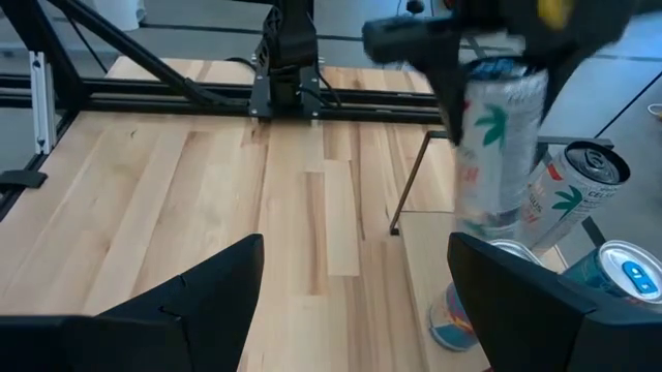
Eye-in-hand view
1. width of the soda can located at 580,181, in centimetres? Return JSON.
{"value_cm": 5.7}
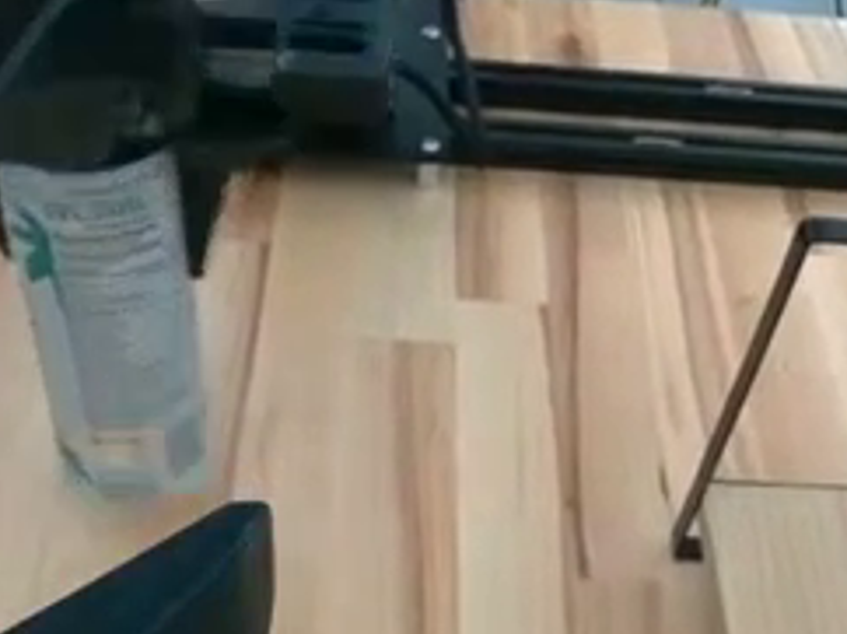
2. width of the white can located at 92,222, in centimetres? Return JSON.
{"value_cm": 5.0}
